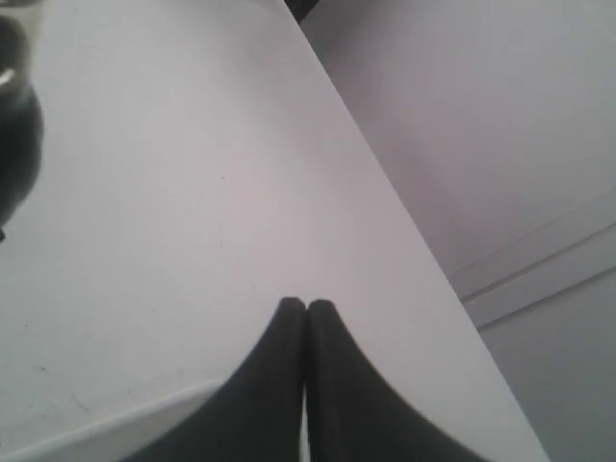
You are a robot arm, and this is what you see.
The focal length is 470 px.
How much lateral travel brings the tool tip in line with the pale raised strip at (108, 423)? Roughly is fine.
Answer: Approximately 105 mm to the left.
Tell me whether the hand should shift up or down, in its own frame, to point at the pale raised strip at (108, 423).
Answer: You'd move down.
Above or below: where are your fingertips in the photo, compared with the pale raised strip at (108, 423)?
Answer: In the photo, the fingertips are above the pale raised strip at (108, 423).
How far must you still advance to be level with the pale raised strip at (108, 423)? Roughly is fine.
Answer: Close to 102 mm.
